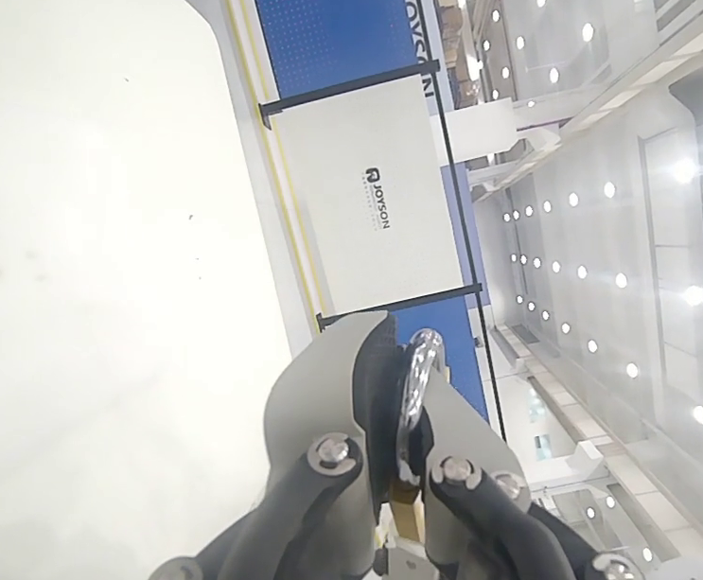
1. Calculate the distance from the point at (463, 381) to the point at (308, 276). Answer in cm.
132.3 centimeters
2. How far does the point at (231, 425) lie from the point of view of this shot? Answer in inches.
19.9 inches
